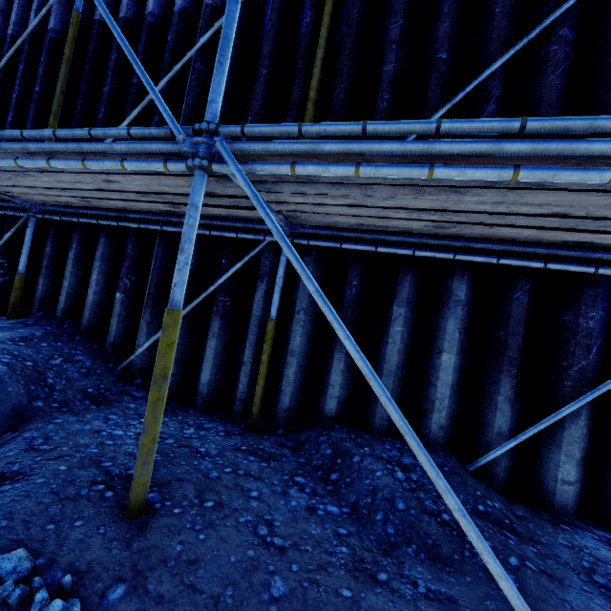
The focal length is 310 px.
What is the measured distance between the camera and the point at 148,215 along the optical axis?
12.5ft

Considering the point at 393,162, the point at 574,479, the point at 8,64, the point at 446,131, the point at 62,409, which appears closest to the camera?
the point at 446,131

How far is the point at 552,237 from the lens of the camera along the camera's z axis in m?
2.31

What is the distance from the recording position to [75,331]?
411 centimetres

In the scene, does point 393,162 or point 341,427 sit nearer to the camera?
point 393,162

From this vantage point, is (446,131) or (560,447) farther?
(560,447)

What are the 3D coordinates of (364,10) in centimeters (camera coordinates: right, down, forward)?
(66, -332, 344)

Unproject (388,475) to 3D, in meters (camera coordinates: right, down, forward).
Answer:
(0.63, 1.30, 2.34)

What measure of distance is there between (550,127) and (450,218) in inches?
40.3

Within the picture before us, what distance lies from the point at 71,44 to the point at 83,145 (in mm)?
4168

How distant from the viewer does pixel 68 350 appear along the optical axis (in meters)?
3.76

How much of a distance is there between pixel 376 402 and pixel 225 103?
3.95 meters

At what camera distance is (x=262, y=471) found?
2436mm

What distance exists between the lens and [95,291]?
4.16 m

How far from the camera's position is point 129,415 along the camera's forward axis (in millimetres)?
3053

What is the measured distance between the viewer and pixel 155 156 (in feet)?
6.98

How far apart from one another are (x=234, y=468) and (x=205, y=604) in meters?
1.07

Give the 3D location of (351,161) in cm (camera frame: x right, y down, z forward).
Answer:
(27, -83, 177)

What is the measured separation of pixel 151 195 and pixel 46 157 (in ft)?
2.68

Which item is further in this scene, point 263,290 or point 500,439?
point 263,290

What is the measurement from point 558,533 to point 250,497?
7.29ft

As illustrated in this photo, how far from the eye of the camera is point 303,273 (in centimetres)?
152

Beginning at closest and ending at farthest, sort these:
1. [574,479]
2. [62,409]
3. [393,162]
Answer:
[393,162] < [574,479] < [62,409]
